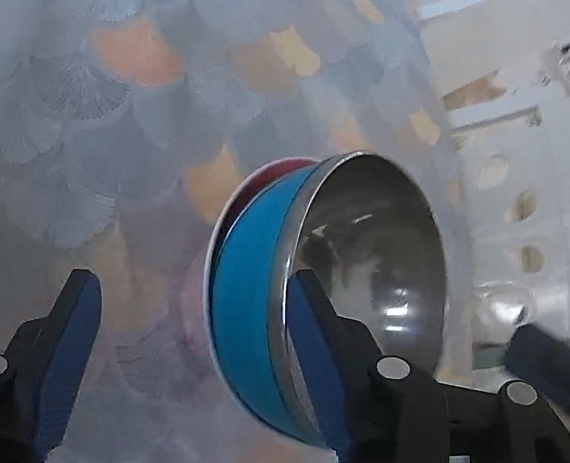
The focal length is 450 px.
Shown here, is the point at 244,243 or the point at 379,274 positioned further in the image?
the point at 379,274

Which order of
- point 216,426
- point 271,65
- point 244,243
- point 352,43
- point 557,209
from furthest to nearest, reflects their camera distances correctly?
point 557,209
point 352,43
point 271,65
point 216,426
point 244,243

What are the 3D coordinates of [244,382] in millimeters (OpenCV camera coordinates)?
(-12, 53, 151)

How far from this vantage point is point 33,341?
3.13 inches

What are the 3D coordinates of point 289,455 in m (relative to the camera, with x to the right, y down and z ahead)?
(0.009, 0.139, 0.258)

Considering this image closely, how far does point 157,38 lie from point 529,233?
482 millimetres

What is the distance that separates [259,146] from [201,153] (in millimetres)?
47

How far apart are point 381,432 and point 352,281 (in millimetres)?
134

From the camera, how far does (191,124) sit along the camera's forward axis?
0.252 metres

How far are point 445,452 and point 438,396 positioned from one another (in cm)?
1.4

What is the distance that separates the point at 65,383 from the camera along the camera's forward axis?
0.080 meters

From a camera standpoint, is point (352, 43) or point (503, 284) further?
point (503, 284)

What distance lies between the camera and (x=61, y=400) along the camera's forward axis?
0.077 metres

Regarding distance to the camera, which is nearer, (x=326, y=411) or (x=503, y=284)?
(x=326, y=411)

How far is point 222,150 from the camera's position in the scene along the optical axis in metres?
0.264

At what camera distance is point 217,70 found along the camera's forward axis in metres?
0.274

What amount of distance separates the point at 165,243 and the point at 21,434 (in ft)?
0.556

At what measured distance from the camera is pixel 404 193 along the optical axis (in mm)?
193

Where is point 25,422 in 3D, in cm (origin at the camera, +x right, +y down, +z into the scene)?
(-4.1, 3.4, 6.2)

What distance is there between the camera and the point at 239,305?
0.152 m

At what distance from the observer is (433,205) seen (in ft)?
1.426

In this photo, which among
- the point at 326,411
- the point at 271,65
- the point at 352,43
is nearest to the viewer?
the point at 326,411

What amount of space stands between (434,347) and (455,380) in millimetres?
253
